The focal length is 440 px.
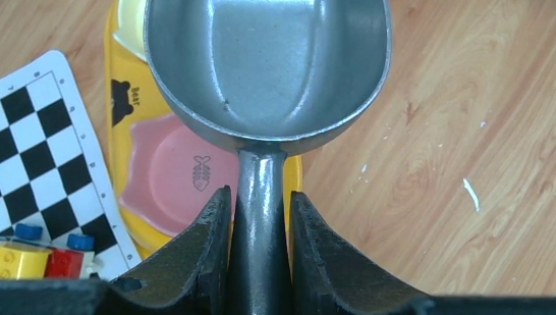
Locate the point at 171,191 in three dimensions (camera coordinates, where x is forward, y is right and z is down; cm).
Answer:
(45.8, -11.1, 3.5)

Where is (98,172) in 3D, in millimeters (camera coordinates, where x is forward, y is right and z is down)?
(484, -200, 17)

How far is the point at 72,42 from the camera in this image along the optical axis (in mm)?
516

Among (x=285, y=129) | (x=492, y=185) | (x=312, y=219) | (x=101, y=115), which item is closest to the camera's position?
(x=312, y=219)

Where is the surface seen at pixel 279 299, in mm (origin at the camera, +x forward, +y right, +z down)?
(110, 0, 35)

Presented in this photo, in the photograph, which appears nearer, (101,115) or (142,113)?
(142,113)

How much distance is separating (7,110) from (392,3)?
462 millimetres

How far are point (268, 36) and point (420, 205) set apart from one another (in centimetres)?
32.1

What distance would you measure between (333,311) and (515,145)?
43.9cm

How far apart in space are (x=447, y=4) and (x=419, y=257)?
0.870ft

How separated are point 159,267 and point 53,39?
530mm

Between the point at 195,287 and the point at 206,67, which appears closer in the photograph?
the point at 195,287

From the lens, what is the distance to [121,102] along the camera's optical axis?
1.485ft

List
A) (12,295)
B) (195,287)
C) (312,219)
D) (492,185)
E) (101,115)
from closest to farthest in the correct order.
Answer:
(12,295), (195,287), (312,219), (492,185), (101,115)

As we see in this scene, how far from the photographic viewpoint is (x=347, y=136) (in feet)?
1.511

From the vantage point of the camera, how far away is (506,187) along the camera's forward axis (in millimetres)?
434

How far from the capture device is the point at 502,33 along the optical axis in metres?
0.456

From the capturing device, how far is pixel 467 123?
447 mm

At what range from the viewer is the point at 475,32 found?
0.459m

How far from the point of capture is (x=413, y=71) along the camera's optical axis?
46.1 centimetres

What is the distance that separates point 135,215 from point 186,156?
0.079 m

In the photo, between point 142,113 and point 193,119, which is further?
point 142,113

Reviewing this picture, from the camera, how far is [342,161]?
457mm
